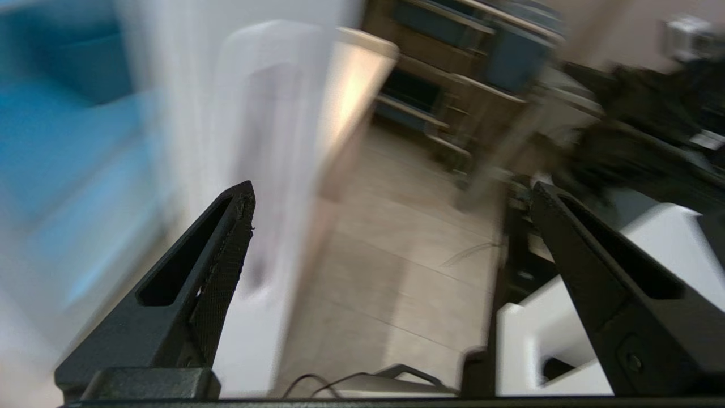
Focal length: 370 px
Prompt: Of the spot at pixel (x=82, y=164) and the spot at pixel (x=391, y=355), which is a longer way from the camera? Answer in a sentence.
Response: The spot at pixel (x=391, y=355) is farther.

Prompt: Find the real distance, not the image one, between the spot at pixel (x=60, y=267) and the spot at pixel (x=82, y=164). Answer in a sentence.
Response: It's about 13 cm.

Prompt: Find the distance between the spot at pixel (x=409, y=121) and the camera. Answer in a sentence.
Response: The spot at pixel (x=409, y=121) sits about 203 cm away.

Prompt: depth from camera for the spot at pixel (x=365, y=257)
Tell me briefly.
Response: About 160 cm.

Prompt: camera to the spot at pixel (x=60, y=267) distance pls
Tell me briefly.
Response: 29 cm or so.

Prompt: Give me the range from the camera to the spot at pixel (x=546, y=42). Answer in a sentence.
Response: It's about 149 cm away.

